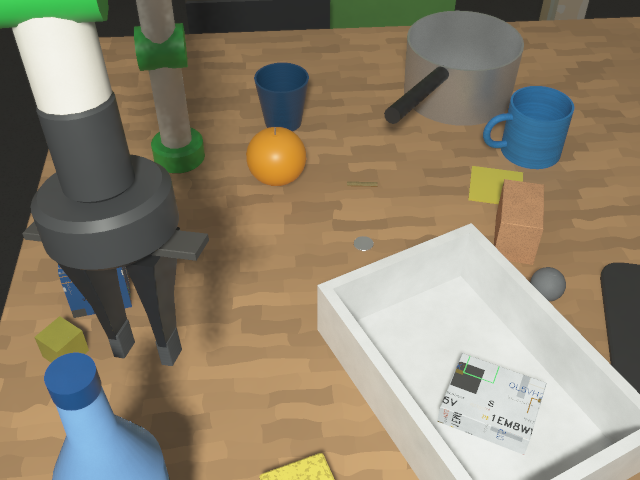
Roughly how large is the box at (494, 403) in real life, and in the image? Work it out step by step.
Actual size ≈ 8.8 cm
Edge pixels: (448, 387), (535, 419)
Apparent size = √((535 - 448)² + (419 - 387)²) = 93 px
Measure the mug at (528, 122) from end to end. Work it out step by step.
Actual size ≈ 11.4 cm
Edge pixels: (515, 164), (541, 86)
Apparent size = √((541 - 515)² + (164 - 86)²) = 82 px
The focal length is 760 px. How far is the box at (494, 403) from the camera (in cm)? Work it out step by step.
Distance from the camera = focal length × actual size / apparent size = 760 × 8.8 / 93 = 71.9 cm
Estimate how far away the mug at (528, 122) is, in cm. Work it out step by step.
Distance from the camera = focal length × actual size / apparent size = 760 × 11.4 / 82 = 105.7 cm
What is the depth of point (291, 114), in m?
1.084
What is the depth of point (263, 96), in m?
1.065
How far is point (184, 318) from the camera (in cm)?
86.5
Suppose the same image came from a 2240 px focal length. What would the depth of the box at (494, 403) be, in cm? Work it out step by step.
Distance from the camera = focal length × actual size / apparent size = 2240 × 8.8 / 93 = 212.0 cm
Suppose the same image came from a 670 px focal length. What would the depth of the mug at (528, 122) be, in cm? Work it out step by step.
Distance from the camera = focal length × actual size / apparent size = 670 × 11.4 / 82 = 93.1 cm
